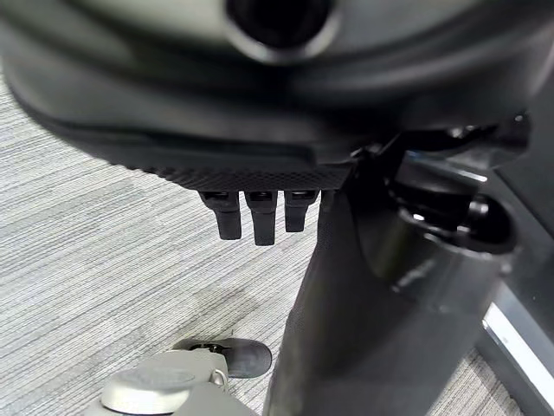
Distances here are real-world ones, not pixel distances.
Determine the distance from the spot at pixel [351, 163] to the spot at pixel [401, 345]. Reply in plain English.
Estimated: 1.9 inches.
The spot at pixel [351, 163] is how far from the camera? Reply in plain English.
Estimated at 2.9 inches.
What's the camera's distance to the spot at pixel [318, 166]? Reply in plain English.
The camera is 3.0 inches from the spot at pixel [318, 166].
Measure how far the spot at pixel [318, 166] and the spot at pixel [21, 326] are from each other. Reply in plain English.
Close to 28.4 inches.
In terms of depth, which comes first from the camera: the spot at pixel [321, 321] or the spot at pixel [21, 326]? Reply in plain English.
The spot at pixel [321, 321] is nearer the lens.
